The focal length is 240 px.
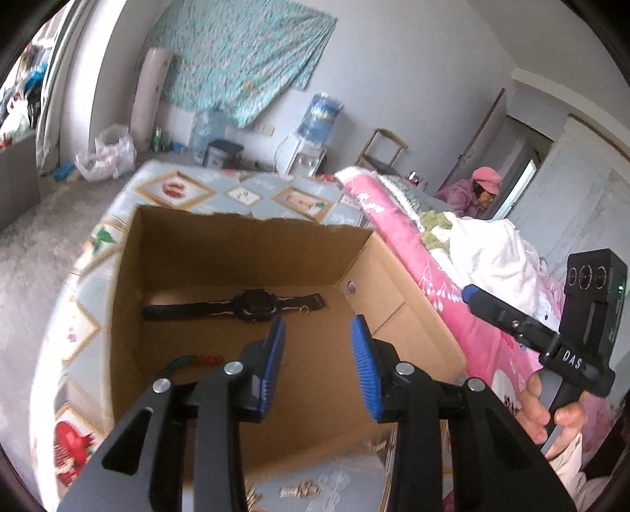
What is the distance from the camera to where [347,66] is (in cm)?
146.7

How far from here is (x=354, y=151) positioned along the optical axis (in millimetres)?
2051

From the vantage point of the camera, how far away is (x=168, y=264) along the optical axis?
0.769 feet

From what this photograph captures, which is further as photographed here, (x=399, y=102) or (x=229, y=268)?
(x=399, y=102)

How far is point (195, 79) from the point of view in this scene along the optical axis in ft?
4.140

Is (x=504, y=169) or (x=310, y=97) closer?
(x=310, y=97)

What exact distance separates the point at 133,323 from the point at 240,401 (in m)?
0.165

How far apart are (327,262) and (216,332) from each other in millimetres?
180

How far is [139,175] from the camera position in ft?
1.308

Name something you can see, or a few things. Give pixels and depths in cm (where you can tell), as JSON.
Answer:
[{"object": "pink hat", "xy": [486, 185], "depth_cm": 130.2}, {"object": "coloured bead bracelet", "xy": [189, 360]}, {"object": "black watch", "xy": [252, 305], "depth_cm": 28.1}, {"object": "open cardboard box", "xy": [244, 220], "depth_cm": 24.6}]

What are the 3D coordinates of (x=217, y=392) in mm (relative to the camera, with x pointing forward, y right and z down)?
(65, -31, 41)

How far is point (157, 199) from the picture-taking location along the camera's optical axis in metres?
0.369

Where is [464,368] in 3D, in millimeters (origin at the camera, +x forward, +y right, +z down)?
(207, 161, 111)

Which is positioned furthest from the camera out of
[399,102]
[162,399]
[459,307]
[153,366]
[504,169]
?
[504,169]

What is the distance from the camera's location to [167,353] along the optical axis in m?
0.204

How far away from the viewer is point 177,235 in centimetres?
21.8

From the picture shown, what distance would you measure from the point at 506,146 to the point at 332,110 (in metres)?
2.539

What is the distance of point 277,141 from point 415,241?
1.669 meters
